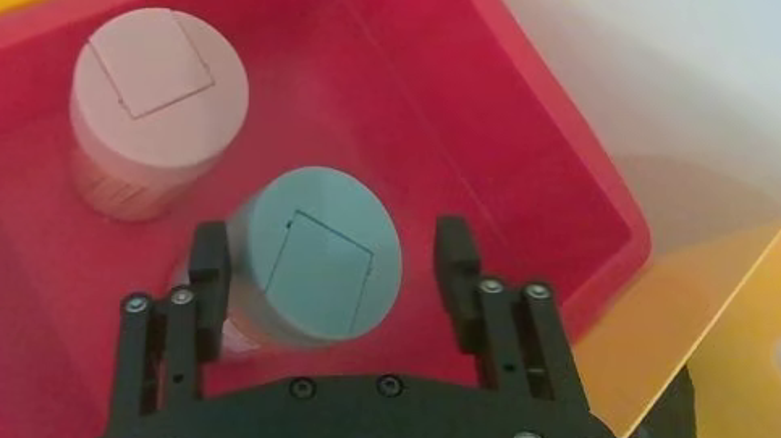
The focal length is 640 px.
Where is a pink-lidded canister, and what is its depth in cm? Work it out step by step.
Pixel: (162, 89)
Endpoints: (71, 114), (244, 114)
Apparent size = 244 − 71 = 173 px
Actual size ≈ 4.8 cm
Distance from the camera = focal length × actual size ÷ apparent size = 640 × 4.8 ÷ 173 = 17.8 cm
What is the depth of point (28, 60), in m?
0.198
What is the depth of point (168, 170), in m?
0.176
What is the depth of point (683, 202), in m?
0.290
